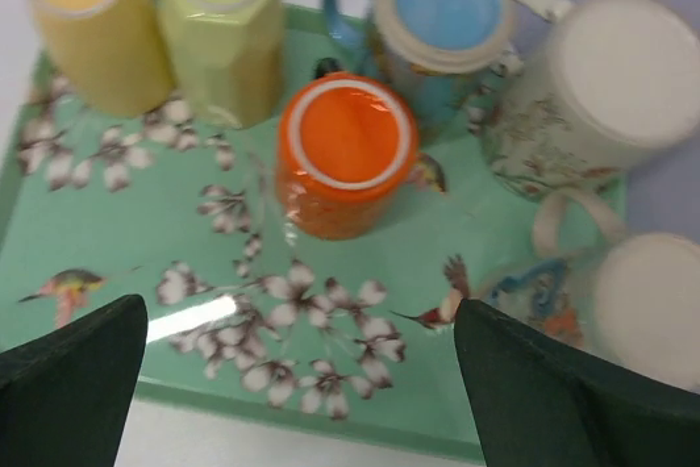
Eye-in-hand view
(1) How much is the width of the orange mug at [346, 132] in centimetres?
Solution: 8.0 cm
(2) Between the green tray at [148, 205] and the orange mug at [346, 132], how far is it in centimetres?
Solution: 15.9 cm
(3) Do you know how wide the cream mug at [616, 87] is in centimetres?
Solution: 9.6 cm
